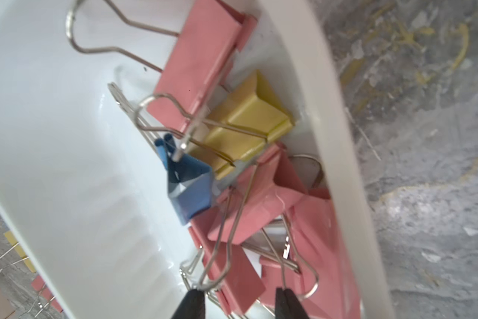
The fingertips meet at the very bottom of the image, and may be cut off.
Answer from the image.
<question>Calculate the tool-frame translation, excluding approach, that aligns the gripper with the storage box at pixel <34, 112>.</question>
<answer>left 10.1cm; up 5.3cm</answer>
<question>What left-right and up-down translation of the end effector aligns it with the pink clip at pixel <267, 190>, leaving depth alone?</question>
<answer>right 1.0cm; up 2.8cm</answer>
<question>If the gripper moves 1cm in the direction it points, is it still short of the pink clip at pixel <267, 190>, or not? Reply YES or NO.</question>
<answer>YES</answer>
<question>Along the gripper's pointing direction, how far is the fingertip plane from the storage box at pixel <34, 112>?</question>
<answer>5.3cm</answer>
